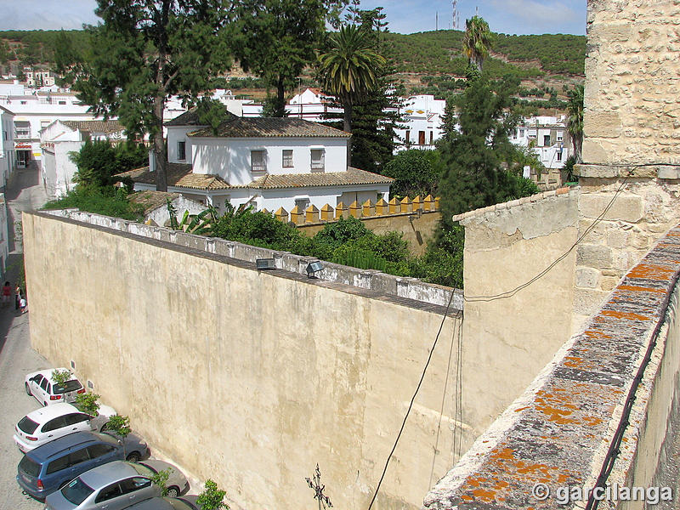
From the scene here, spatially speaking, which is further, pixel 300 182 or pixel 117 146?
pixel 117 146

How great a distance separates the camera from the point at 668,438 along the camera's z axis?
12.3 ft

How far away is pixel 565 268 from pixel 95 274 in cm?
1284

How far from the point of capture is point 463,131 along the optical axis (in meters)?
27.1

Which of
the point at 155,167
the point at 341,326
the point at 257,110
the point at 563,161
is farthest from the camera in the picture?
the point at 257,110

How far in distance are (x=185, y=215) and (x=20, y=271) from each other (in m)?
13.4

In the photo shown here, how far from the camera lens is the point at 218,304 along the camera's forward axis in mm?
11508

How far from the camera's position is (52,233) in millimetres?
18594

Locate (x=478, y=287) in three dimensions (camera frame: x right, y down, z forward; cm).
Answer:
(165, 39, 750)

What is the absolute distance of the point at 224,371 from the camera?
11.6 m

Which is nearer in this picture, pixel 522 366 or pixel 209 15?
pixel 522 366

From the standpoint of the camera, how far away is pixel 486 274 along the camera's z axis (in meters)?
7.44

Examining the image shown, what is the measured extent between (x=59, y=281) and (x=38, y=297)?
2.48 meters

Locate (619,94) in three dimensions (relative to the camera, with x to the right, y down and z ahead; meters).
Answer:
(2.73, -1.57, 6.13)

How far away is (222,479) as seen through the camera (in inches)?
475

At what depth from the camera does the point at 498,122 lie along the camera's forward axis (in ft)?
88.7

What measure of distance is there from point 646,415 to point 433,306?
556 cm

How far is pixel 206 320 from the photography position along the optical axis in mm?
11883

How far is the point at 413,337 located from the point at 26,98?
237 ft

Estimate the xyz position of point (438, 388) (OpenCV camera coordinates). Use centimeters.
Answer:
(124, 167, 790)

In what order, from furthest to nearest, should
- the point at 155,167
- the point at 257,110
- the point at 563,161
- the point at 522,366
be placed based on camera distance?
the point at 257,110
the point at 563,161
the point at 155,167
the point at 522,366

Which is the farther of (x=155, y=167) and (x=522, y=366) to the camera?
(x=155, y=167)

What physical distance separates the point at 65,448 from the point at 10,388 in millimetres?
6077
